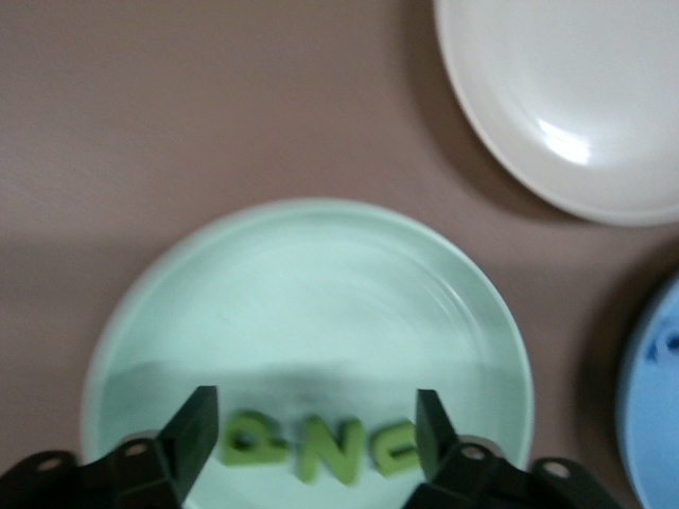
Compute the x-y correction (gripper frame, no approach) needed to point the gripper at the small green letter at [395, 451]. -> right by 3.6 centimetres; down by 3.5 centimetres
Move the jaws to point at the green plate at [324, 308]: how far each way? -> right by 0.1 centimetres; up by 3.6 centimetres
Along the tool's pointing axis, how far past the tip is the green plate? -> about 3.4 centimetres
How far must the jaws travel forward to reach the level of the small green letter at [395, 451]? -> about 3.3 centimetres
